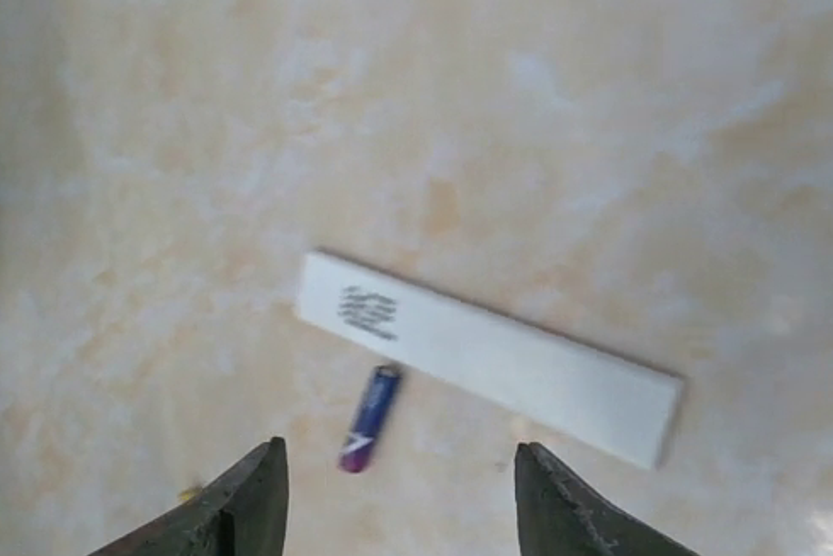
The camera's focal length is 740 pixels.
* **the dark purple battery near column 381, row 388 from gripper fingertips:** 12 cm
